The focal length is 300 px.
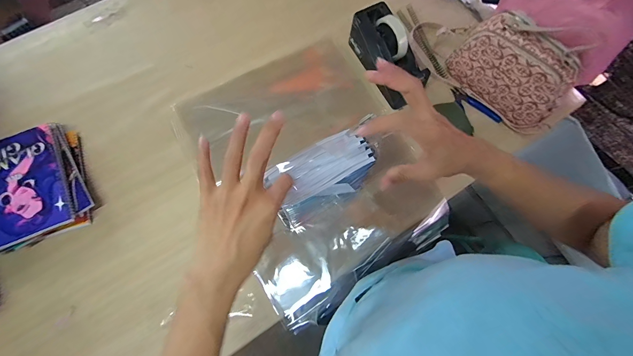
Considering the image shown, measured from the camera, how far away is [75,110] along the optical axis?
0.66m

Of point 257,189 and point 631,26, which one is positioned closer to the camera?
point 257,189

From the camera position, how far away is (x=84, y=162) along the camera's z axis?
624mm

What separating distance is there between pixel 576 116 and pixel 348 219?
684mm

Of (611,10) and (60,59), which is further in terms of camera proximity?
(60,59)

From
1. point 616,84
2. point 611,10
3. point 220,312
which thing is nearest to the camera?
point 220,312

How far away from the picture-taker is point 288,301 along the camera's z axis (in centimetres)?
56.3

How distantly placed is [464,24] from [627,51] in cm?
33.2

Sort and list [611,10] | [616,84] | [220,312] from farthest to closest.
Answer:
[616,84], [611,10], [220,312]

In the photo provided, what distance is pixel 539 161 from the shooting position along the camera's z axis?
0.90 meters

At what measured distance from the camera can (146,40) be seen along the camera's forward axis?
2.337 feet

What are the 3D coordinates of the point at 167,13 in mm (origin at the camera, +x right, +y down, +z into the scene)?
(-357, -396, 723)

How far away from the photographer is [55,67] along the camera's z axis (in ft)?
2.28

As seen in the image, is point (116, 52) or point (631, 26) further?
point (116, 52)

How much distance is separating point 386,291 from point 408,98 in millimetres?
226

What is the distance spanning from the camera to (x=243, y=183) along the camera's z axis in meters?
0.28

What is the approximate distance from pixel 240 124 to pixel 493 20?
577 mm

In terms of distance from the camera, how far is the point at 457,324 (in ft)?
0.74

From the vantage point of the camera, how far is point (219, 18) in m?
0.73

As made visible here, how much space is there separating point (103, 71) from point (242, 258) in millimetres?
677

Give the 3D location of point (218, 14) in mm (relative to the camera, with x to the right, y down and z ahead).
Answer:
(-237, -396, 731)

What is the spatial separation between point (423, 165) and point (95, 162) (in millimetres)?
650

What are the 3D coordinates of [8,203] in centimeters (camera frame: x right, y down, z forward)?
(-55.9, 4.6, 54.7)
